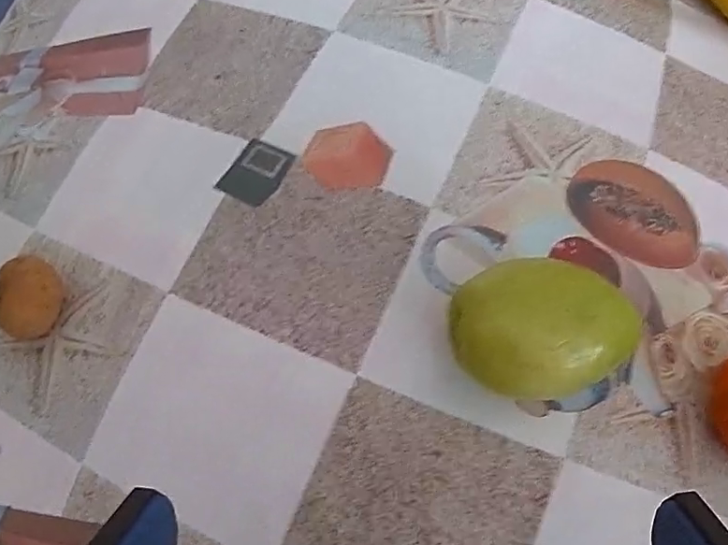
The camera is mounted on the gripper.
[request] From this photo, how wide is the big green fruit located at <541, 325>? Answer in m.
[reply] 0.052 meters
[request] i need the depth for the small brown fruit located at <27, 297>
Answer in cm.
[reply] 14.8 centimeters
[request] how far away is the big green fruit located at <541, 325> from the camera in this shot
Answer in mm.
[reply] 142 millimeters
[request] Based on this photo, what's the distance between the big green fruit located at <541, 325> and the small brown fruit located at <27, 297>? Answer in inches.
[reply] 5.9 inches
